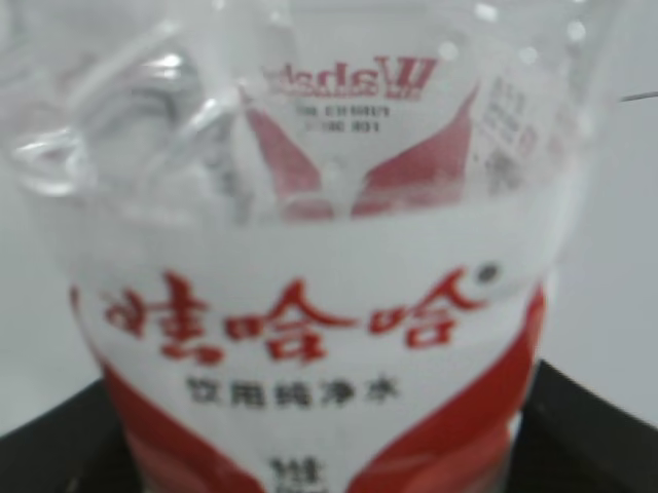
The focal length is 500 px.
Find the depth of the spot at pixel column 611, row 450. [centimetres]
Approximately 6.2cm
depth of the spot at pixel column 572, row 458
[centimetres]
Approximately 6.1cm
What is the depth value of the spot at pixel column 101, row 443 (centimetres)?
Approximately 6.7cm
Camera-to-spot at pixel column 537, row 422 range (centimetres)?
Approximately 7.0cm
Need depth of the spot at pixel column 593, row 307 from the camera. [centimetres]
Approximately 25.0cm
